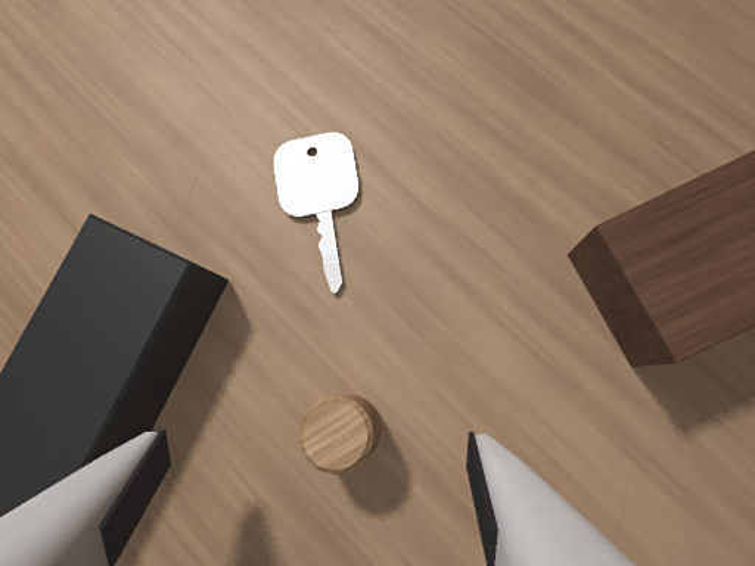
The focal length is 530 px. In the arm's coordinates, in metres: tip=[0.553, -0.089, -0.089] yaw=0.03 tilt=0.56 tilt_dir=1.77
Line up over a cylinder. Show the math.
Cylinder: pixel (339, 434)
Going straight down, the gripper lands at: (322, 445)
Offset right in the image ≈ 0.005 m
Offset up in the image ≈ 0.003 m
Image right, in the arm's axes = (cos(yaw), sin(yaw)) = (cos(0.03), sin(0.03)) = (1.000, 0.030)
Image up, in the arm's axes = (-sin(yaw), cos(yaw)) = (-0.030, 1.000)
Move = offset right × image right + offset up × image up = 0.005 × (1.000, 0.030) + 0.003 × (-0.030, 1.000) = (0.005, 0.003) m
Goal = tip + move = (0.553, -0.089) + (0.005, 0.003) = (0.558, -0.086) m
Length of the move = √(0.005² + 0.003²) = 0.006 m
Lined up before the move (within 0.02 m)? 0.006 < 0.02, so yes
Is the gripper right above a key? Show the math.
Key: pixel (319, 189)
Going straight down, the gripper lands at: (322, 445)
Offset right in the image ≈ -0.008 m
Offset up in the image ≈ 0.081 m
Image right, in the arm's axes = (cos(yaw), sin(yaw)) = (cos(0.03), sin(0.03)) = (1.000, 0.030)
Image up, in the arm's axes = (-sin(yaw), cos(yaw)) = (-0.030, 1.000)
Move = offset right × image right + offset up × image up = -0.008 × (1.000, 0.030) + 0.081 × (-0.030, 1.000) = (-0.010, 0.081) m
Goal = tip + move = (0.553, -0.089) + (-0.010, 0.081) = (0.543, -0.008) m
Length of the move = √((-0.010)² + 0.081²) = 0.082 m
Lined up (within 0.02 m)? 0.082 ≥ 0.02, so no
